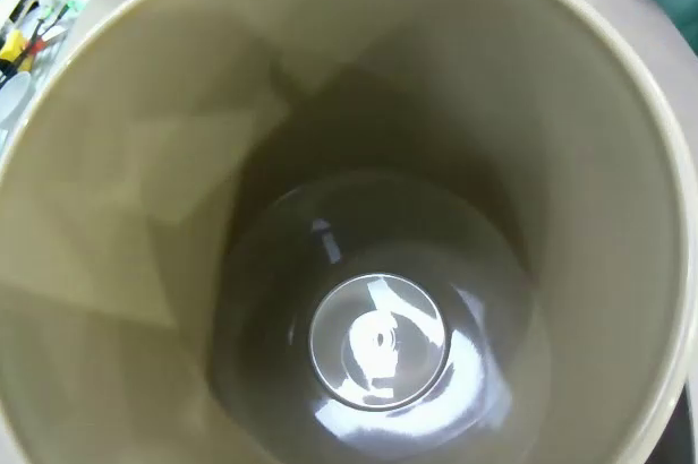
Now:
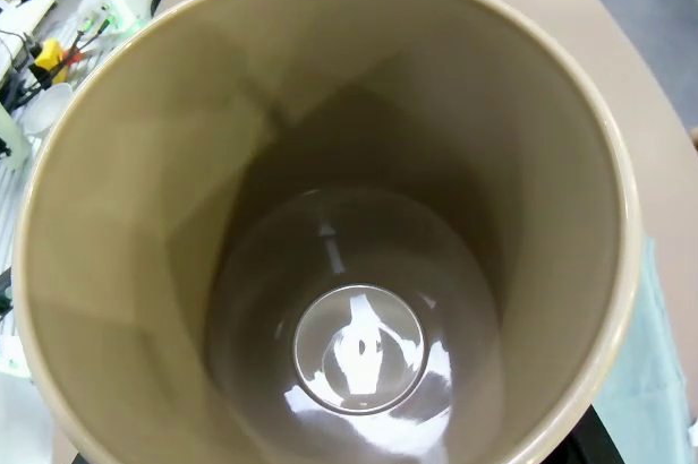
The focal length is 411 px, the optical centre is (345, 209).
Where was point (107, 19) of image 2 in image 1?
[66, 4]
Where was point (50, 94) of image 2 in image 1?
[11, 84]
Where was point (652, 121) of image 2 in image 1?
[644, 32]
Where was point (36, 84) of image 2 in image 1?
[2, 77]
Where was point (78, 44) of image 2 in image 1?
[39, 32]
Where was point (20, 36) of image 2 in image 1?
out of view
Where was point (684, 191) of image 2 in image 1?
[693, 113]
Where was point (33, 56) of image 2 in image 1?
out of view
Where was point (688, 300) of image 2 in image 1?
out of view
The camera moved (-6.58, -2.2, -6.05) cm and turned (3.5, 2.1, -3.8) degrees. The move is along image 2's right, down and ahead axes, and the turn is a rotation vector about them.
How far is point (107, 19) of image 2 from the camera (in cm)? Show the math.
Match in image 1: (66, 4)
Lens distortion: too large to triangulate
Depth by eye ≈ 67.1 cm
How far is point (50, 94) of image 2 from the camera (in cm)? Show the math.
Match in image 1: (11, 84)
Lens distortion: too large to triangulate
Depth by eye ≈ 58.9 cm
